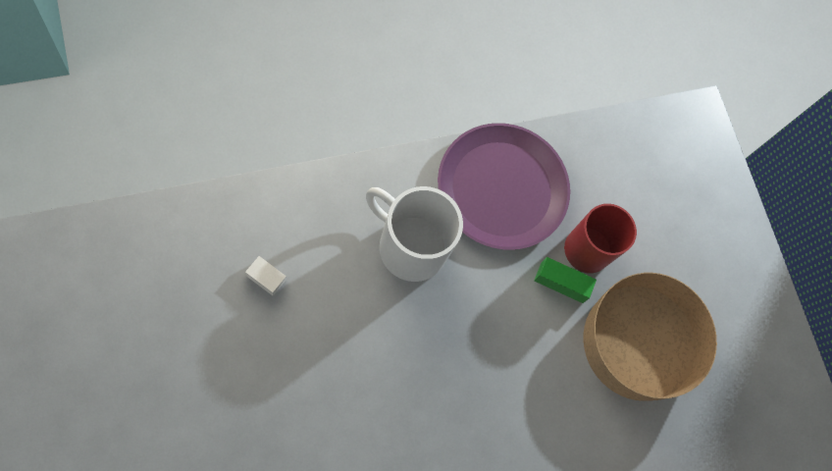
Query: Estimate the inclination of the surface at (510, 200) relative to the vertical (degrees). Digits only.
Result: 90
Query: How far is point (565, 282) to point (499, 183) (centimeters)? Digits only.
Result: 14.7
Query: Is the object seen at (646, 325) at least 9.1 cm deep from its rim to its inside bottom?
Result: no
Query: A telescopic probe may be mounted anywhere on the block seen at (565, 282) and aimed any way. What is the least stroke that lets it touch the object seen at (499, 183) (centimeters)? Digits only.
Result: 2.0
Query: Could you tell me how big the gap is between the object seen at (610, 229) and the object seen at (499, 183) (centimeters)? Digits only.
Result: 1.6
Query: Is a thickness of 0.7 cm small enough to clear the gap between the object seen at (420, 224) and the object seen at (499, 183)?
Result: yes
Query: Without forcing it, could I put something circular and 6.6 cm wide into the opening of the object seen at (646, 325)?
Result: yes
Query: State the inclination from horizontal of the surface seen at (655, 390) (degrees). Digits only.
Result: 0
